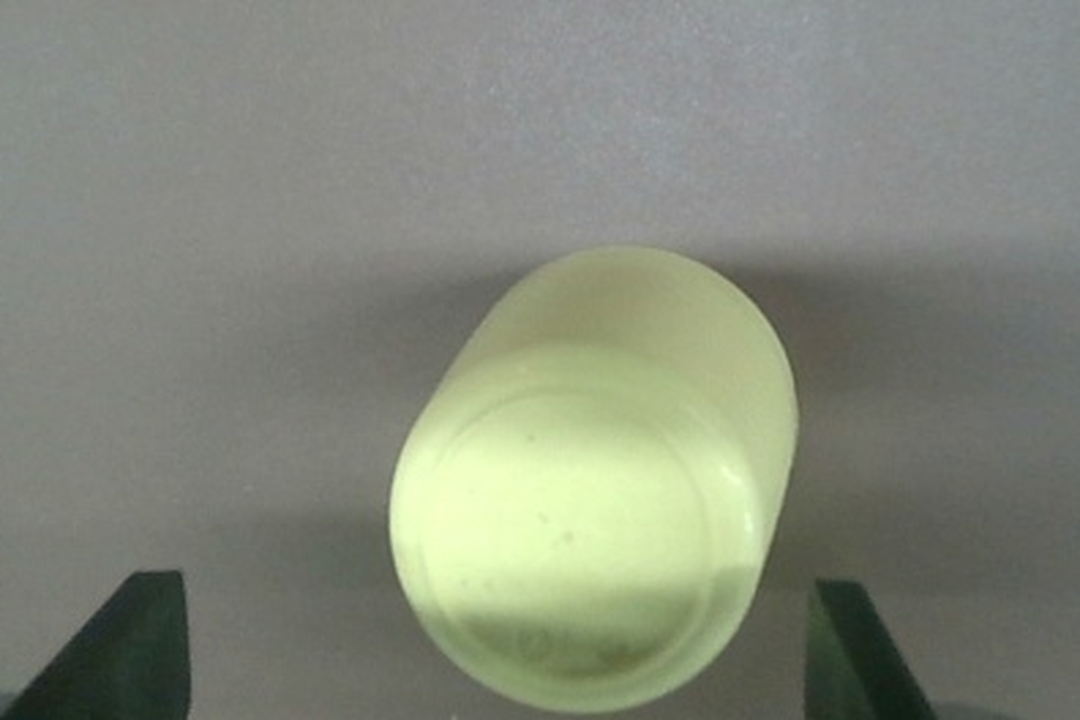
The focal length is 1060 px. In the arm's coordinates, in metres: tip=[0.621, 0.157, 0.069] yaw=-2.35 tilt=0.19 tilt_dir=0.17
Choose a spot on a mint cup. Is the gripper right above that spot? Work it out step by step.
Mint cup: pixel (590, 475)
Where the gripper would land: (507, 606)
Offset right in the picture ~ 0.015 m
Offset up in the picture ~ 0.023 m
Picture right, in the arm's axes = (cos(yaw), sin(yaw)) = (cos(-2.35), sin(-2.35)) = (-0.703, -0.711)
Picture up, in the arm's axes = (-sin(yaw), cos(yaw)) = (0.711, -0.703)
Move = offset right * picture right + offset up * picture up = 0.015 * (-0.703, -0.711) + 0.023 * (0.711, -0.703) = (0.006, -0.027) m
Goal = tip + move = (0.621, 0.157) + (0.006, -0.027) = (0.627, 0.130) m
Length of the move = sqrt(0.006**2 + (-0.027)**2) = 0.028 m
Lined up (within 0.02 m)? 0.028 >= 0.02, so no
